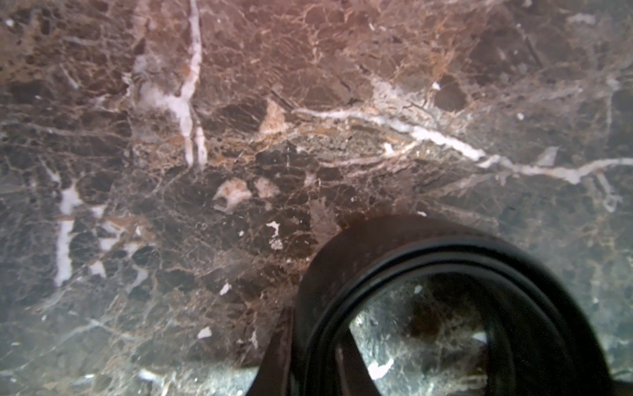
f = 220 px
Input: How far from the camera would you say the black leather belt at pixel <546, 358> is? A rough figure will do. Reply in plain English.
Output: Around 8 centimeters.
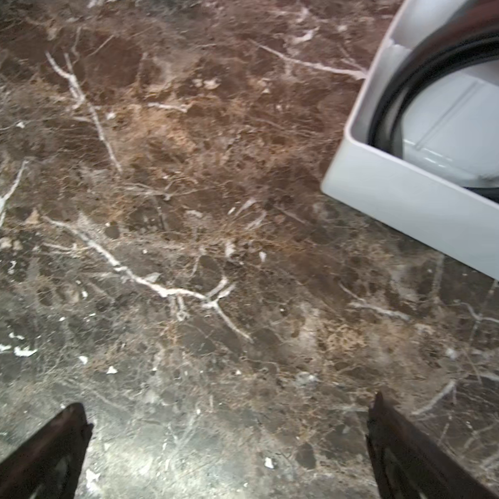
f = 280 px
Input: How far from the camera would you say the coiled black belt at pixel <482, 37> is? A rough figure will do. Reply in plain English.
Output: Around 15 centimeters.
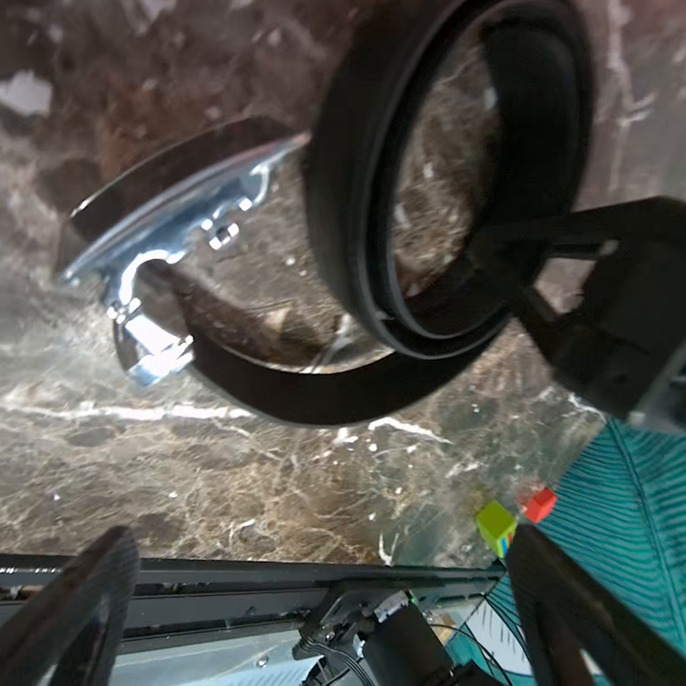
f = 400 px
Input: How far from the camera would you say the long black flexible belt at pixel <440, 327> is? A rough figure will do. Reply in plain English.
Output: Around 17 centimeters.
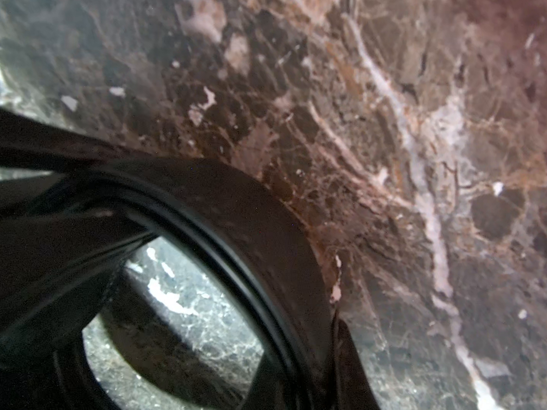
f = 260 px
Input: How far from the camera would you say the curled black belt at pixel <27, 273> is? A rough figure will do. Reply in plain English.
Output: Around 5 centimeters.
